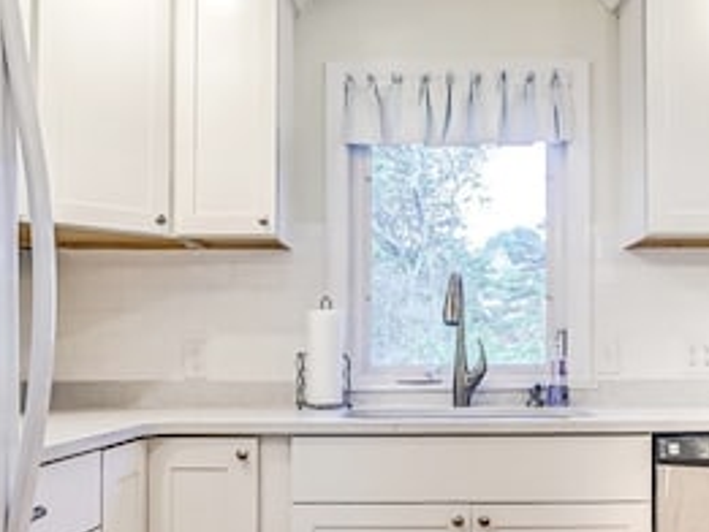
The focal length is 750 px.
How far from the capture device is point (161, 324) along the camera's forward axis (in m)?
2.61

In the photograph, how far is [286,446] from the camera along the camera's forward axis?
198 cm

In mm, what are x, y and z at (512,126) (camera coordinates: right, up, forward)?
(552, 465, 2613)

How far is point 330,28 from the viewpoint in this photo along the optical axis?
2735 millimetres

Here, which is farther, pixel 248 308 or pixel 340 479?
pixel 248 308

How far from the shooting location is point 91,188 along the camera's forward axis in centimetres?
225

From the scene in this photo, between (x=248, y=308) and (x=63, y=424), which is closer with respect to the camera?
(x=63, y=424)

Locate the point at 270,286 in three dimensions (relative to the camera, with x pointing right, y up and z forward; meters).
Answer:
(-0.28, -0.08, 2.62)

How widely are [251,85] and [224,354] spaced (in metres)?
0.87

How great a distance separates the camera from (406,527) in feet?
6.21

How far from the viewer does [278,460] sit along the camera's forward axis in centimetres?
198

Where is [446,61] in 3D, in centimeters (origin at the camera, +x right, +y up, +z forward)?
(33, 69, 269)

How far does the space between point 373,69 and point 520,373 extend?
1.16 m

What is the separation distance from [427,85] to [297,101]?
45cm

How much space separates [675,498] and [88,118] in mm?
1924

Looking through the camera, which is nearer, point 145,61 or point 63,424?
point 63,424

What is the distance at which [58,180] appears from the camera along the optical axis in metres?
2.18

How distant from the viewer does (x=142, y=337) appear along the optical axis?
103 inches

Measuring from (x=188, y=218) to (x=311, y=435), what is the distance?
0.81m

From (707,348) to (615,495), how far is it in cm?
84

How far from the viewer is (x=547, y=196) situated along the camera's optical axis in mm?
2629
